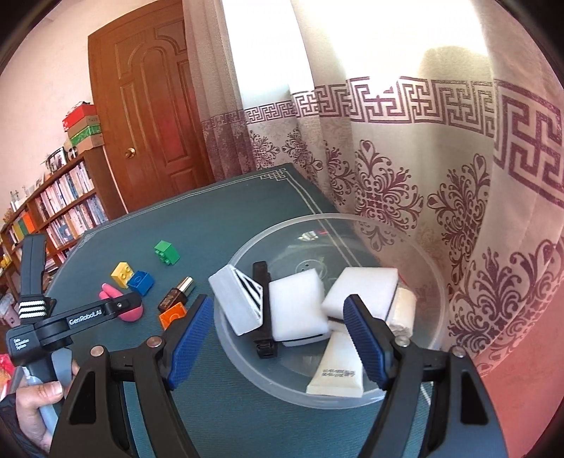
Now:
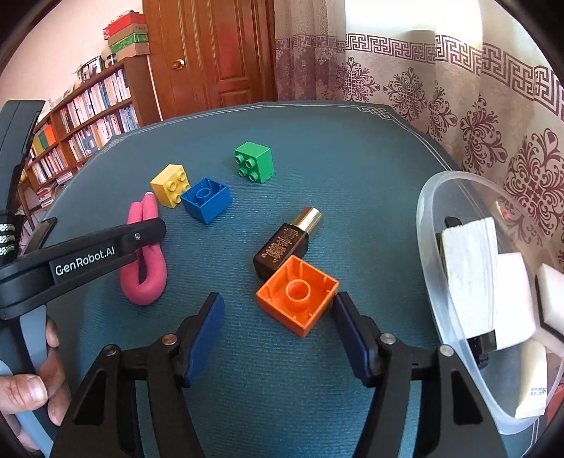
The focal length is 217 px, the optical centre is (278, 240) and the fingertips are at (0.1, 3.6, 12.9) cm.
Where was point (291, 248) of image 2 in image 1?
[173, 299]
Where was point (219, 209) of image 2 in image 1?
[148, 286]
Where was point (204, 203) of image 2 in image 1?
[138, 284]
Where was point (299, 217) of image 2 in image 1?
[181, 283]
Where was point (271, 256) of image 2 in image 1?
[164, 304]
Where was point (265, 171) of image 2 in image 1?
[173, 257]
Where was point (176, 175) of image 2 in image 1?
[124, 269]
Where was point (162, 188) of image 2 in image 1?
[118, 278]
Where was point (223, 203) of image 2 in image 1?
[149, 282]
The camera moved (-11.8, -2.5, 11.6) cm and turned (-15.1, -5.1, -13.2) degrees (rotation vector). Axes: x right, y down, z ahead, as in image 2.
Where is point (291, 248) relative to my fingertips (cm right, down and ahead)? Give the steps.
Match in image 1: (173, 299)
Lens distortion: too large to triangulate
Depth ≈ 13.1 cm
Right of the camera = (x - centre x) × depth / focal length = (291 - 278) × 13.1 / 217 = 0.8 cm
Down from the camera = (y - centre y) × depth / focal length = (248 - 240) × 13.1 / 217 = 0.5 cm
From the fingertips = (right, down, depth) - fingertips = (0.8, 0.5, 13.1) - (0.1, 3.6, 12.9) = (0.7, -3.1, 0.2) cm
Is that point where the fingertips would close? no
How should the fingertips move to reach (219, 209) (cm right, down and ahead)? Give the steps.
Match in image 1: (148, 286)
Lens distortion: too large to triangulate
Depth ≈ 17.8 cm
Right of the camera ≈ -5.0 cm
Down from the camera ≈ -2.6 cm
From the fingertips = (right, down, depth) - fingertips = (-5.0, -2.6, 17.8) - (0.1, 3.6, 12.9) = (-5.1, -6.2, 4.9) cm
Is that point where the fingertips would close? no
